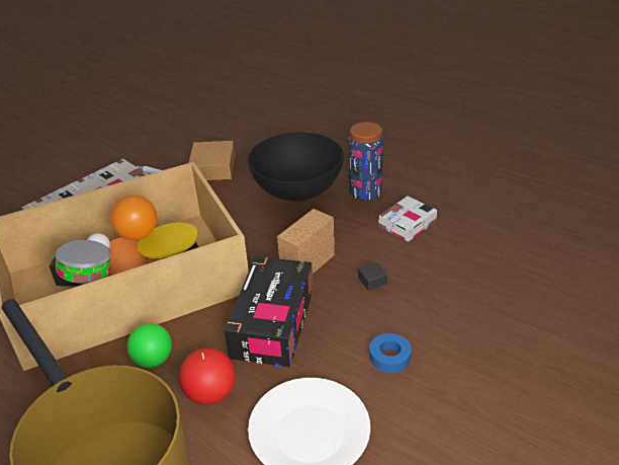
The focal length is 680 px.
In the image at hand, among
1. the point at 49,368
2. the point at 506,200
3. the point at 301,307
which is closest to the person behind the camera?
the point at 49,368

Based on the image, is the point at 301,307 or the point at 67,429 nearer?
the point at 67,429

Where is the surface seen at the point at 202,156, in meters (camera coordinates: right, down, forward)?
(-0.229, -0.163, 1.445)

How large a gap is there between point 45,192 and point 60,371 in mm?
659

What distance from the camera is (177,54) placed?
199.1 centimetres

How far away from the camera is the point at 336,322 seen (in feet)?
3.562

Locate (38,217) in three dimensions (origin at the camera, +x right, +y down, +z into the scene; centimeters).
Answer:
(-47.8, -2.7, 118.1)

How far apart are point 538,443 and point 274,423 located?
350mm

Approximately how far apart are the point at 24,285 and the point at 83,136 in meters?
0.543

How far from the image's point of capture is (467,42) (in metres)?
1.950

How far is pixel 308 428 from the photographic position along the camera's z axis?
3.029 feet

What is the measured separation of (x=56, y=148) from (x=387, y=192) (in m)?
0.793

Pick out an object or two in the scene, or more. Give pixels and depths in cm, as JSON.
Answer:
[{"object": "box", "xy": [213, 159], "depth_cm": 143.3}, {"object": "ball", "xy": [149, 345], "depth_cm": 98.5}]

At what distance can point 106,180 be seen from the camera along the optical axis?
1.400 m

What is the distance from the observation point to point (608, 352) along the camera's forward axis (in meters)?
1.014

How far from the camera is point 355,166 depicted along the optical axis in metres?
1.305

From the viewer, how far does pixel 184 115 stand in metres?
1.677
